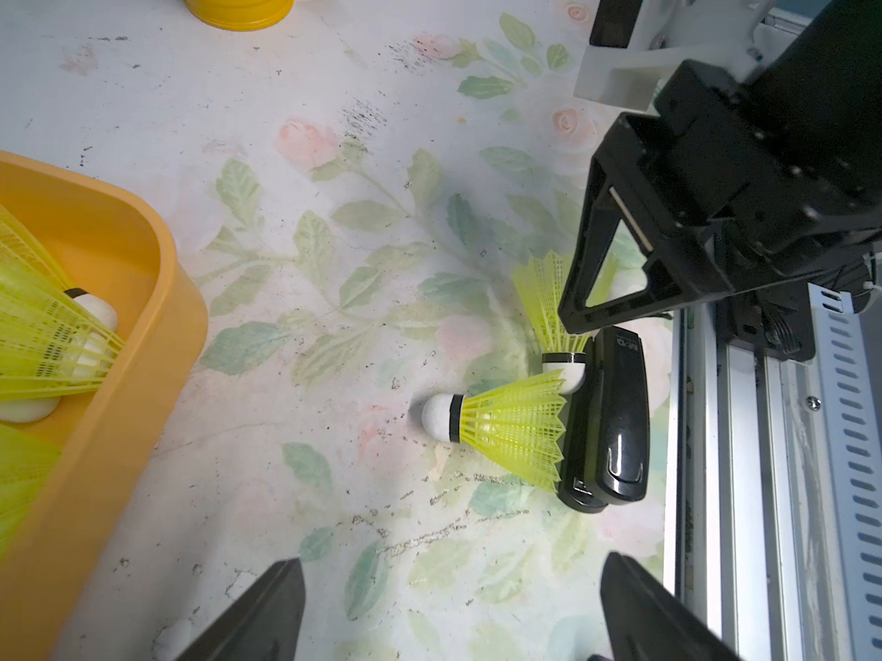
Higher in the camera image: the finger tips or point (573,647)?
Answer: The finger tips.
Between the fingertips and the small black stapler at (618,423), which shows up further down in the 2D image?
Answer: The fingertips.
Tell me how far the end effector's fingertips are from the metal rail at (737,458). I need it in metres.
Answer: 0.245 metres.
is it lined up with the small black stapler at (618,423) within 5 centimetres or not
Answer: No.
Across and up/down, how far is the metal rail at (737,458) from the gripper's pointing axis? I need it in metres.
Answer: 0.191 metres to the right, 0.082 metres down.
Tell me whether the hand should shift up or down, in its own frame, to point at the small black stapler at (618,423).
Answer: Down.
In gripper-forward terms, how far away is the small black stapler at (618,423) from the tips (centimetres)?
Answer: 10.0 centimetres.
